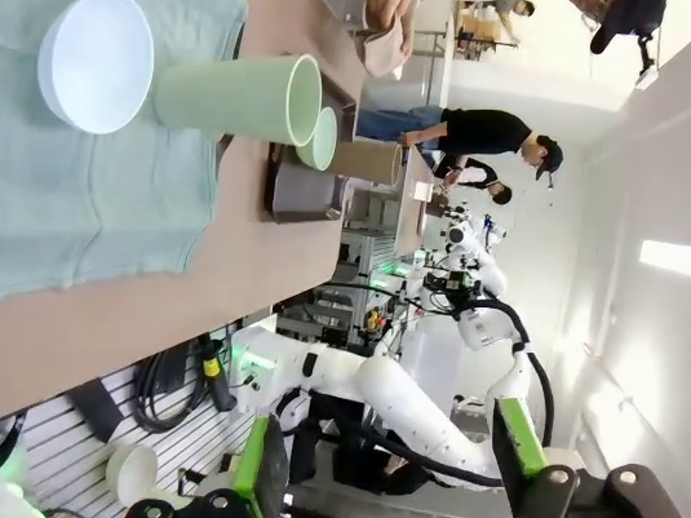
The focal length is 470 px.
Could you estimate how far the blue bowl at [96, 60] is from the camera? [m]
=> 0.329 m
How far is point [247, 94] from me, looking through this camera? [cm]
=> 40.9 cm
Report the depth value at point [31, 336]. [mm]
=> 381 mm
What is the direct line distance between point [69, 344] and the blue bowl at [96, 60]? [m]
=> 0.297 m
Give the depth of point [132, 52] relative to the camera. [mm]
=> 352 mm
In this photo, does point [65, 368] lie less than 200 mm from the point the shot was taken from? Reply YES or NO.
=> NO
